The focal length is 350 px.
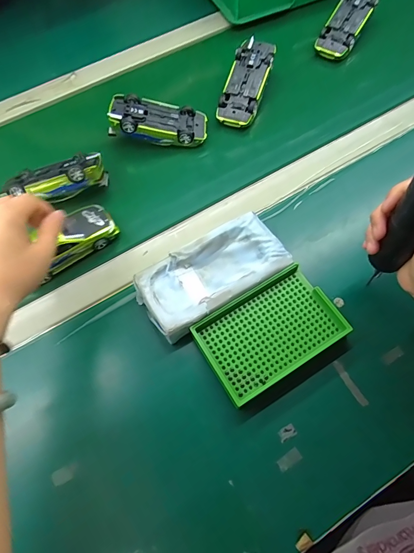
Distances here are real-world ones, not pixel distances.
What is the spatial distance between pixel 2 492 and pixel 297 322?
290 mm

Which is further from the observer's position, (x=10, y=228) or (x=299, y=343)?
(x=299, y=343)

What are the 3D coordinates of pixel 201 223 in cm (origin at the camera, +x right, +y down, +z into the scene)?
(-0.6, -6.4, 43.1)

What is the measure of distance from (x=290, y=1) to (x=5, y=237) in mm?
628

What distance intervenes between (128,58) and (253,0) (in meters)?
0.229

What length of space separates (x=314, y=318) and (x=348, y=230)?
0.415ft

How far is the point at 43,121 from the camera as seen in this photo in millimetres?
914

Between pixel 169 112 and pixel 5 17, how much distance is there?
0.540m

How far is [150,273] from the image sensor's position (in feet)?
1.245

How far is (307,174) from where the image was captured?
0.461 metres

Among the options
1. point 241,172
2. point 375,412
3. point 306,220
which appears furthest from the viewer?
point 241,172

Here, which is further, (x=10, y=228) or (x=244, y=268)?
(x=244, y=268)

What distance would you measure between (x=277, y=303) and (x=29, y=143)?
2.856ft

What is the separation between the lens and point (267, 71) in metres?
0.509

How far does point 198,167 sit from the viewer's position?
1.632 feet

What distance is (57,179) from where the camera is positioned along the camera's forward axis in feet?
1.409

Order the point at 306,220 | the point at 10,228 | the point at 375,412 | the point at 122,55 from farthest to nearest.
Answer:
the point at 122,55
the point at 306,220
the point at 375,412
the point at 10,228

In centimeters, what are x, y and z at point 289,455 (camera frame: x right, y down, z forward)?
(7.6, 16.6, 32.7)

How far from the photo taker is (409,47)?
57.0 cm

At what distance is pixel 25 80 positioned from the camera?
0.834m

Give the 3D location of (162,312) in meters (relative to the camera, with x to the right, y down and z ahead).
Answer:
(-0.046, 0.037, 0.362)

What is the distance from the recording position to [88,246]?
419 mm

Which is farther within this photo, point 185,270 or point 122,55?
point 122,55
